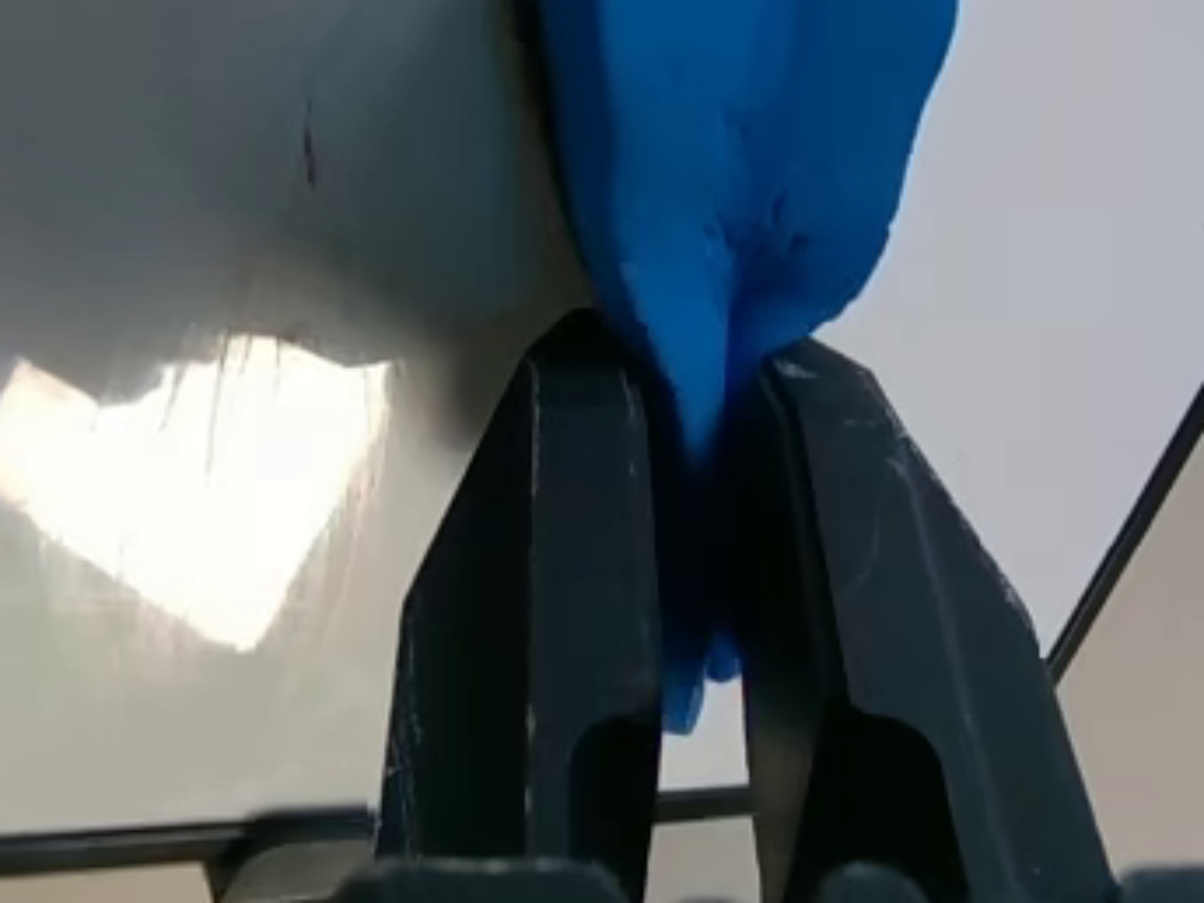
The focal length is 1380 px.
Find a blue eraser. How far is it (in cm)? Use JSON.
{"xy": [747, 54], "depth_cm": 11.1}
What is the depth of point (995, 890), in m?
0.072
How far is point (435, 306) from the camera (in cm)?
13.1
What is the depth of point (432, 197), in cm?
12.5
